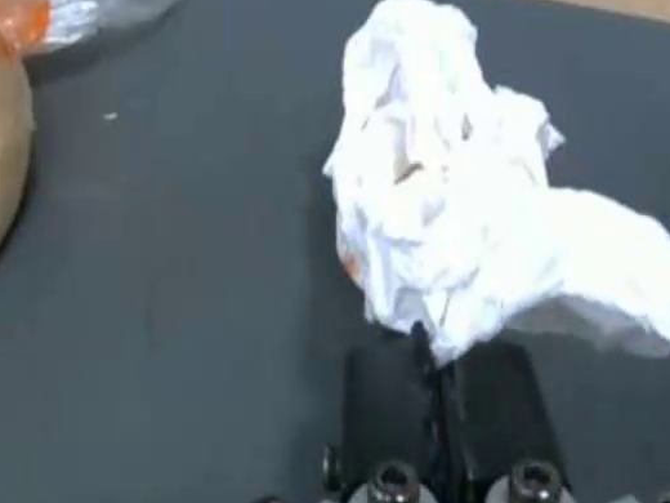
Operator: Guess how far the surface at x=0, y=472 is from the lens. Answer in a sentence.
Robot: That's 11.2 cm.
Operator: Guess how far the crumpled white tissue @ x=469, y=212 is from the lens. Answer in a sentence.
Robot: That's 12.3 cm.
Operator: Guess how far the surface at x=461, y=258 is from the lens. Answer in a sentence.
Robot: That's 12.0 cm.
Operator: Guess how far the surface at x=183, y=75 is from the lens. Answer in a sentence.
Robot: That's 18.6 cm.
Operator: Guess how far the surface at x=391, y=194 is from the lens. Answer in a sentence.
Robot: That's 13.0 cm.
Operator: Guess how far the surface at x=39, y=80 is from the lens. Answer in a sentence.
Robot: That's 18.2 cm.
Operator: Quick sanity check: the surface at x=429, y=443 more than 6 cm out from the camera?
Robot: Yes
